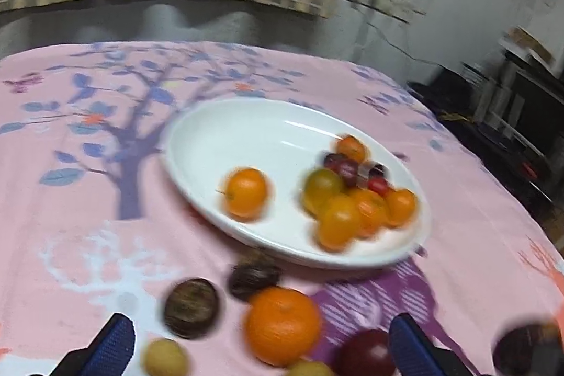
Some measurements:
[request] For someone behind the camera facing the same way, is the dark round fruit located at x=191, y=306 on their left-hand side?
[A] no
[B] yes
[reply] B
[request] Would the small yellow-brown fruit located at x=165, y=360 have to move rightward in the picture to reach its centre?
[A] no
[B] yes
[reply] B
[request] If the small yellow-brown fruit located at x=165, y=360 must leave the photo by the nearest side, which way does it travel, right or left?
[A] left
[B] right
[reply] A
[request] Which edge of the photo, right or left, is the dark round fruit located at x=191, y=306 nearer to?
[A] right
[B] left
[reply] B
